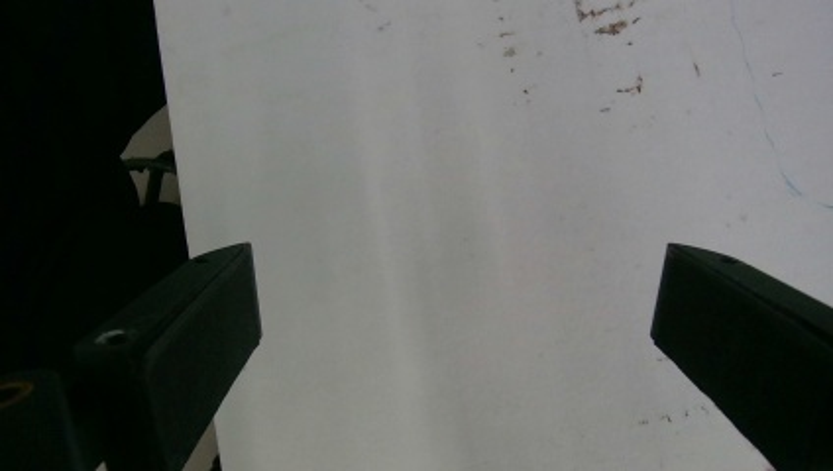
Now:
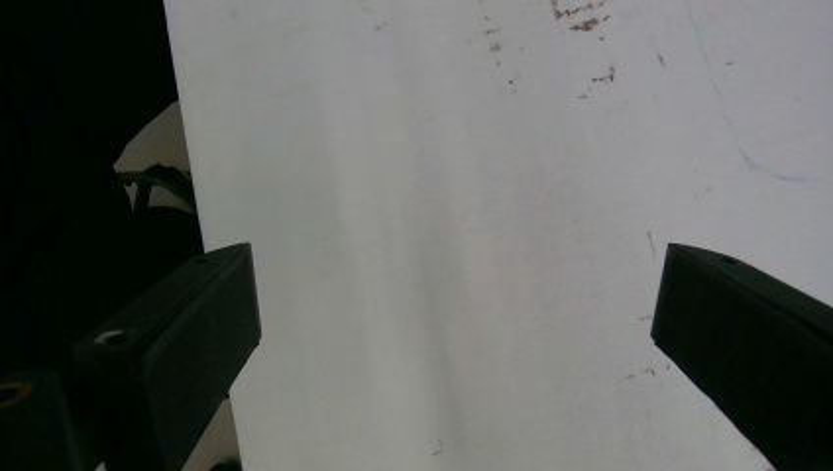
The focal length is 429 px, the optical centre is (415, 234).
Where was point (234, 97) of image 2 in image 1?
[225, 102]
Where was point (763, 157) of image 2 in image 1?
[809, 183]
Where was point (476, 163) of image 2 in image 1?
[483, 182]
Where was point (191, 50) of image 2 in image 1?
[181, 50]
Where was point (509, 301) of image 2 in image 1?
[514, 334]
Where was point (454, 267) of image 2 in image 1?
[455, 296]
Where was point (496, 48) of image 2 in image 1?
[510, 52]
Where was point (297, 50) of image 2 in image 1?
[293, 51]
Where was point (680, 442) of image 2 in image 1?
out of view
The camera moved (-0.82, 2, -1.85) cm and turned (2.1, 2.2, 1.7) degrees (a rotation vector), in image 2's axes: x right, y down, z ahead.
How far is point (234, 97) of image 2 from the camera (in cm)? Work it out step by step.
In image 1: (225, 102)
Lens distortion: small
With the camera's turn undone = (225, 102) rotated by (-2.1, -2.2, -1.7) degrees = (203, 123)
Parallax in x = 203 - 234 = -31 px
Pixels from centre = 203 - 415 = -212 px
Depth = (focal length * move right - pixels from centre * move ahead) / parallax = (429 * (-0.82) - (-212) * (-1.85)) / (-31) = (-351.78 - 392.2) / (-31) = -743.98 / (-31) = 24.0 cm
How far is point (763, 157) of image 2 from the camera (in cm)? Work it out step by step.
In image 1: (809, 183)
Lens distortion: small
With the camera's turn undone = (809, 183) rotated by (-2.1, -2.2, -1.7) degrees = (777, 189)
Parallax in y = 189 - 157 = 32 px
Pixels from centre = 189 - 234 = -45 px
Depth = (focal length * move down - pixels from centre * move ahead) / parallax = (429 * 2 - (-45) * (-1.85)) / 32 = (858 - 83.25) / 32 = 774.75 / 32 = 24.2 cm
